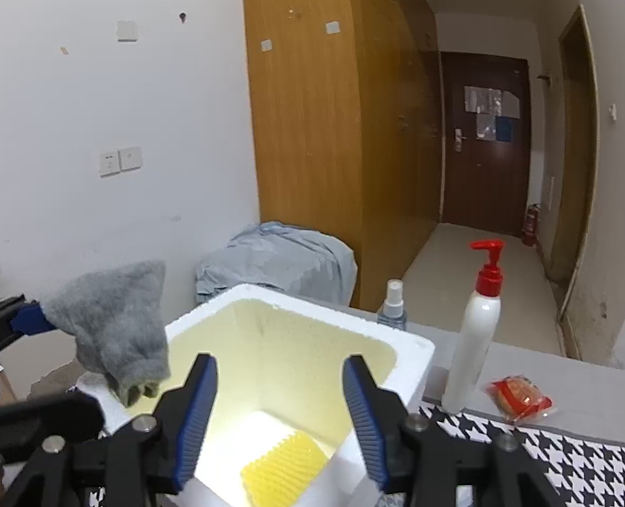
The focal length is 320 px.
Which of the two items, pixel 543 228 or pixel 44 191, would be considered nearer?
pixel 44 191

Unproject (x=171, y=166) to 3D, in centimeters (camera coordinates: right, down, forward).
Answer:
(-56.7, -36.8, 118.9)

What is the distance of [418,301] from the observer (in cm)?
202.4

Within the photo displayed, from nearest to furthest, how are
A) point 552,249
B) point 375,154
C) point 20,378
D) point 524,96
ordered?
point 20,378 → point 375,154 → point 552,249 → point 524,96

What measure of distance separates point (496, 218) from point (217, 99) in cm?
325.5

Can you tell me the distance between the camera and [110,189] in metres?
0.974

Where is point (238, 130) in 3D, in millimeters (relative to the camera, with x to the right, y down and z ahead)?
(-351, -615, 1480)

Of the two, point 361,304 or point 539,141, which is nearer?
point 361,304

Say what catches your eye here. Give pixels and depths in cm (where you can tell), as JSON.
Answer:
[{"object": "white foam box", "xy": [410, 347], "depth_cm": 19.7}, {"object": "red wrapped snack", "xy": [521, 397], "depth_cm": 29.8}, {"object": "yellow ridged sponge", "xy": [284, 468], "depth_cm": 24.7}, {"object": "houndstooth table cover", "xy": [567, 473]}, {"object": "small spray bottle", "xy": [393, 308], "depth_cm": 36.4}]

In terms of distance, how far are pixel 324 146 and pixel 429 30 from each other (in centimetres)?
243.7

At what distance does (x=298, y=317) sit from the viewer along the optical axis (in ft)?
0.810

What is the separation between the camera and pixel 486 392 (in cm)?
34.2

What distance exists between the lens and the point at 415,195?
7.684ft

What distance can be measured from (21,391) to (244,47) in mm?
1838

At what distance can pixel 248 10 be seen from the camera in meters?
1.296

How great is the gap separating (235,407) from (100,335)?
0.188 meters

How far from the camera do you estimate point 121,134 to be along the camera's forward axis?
3.171 ft

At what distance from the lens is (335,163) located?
4.648 ft
